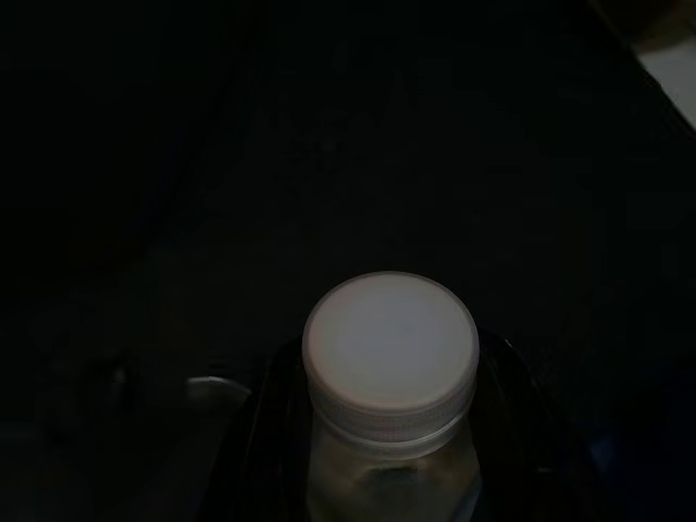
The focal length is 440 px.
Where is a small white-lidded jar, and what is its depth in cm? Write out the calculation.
Position in the image: (389, 342)
Edge pixels: (310, 396), (472, 396)
Size in pixels = 472 - 310 = 162 px
Physical size ≈ 2.8 cm
Depth = focal length × physical size / size in pixels = 440 × 2.8 / 162 = 7.6 cm
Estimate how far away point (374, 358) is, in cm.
7.8
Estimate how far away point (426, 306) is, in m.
0.09
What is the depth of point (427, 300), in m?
0.09
